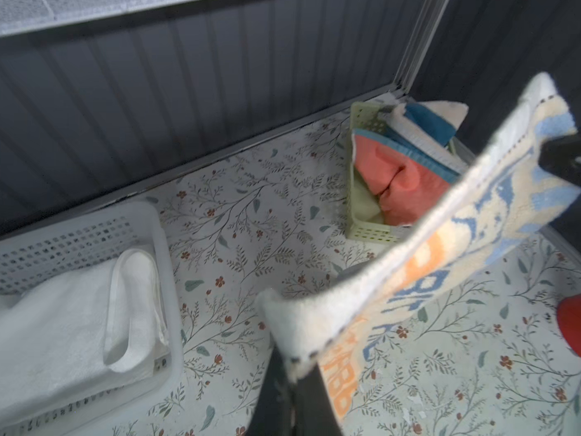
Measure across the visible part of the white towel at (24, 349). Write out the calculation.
True size ≈ 16.6 cm
Edge pixels: (9, 295), (43, 412)
Apparent size = √((43 − 9)² + (412 − 295)²) = 122 px
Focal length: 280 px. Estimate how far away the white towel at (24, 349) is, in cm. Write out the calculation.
Distance = focal length × true size ÷ apparent size = 280 × 16.6 ÷ 122 = 38.1 cm
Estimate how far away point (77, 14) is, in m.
0.255
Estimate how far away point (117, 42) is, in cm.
40.2
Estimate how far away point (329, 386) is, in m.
0.115
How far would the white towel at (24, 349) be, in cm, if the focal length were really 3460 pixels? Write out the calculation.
Distance = focal length × true size ÷ apparent size = 3460 × 16.6 ÷ 122 = 470.8 cm
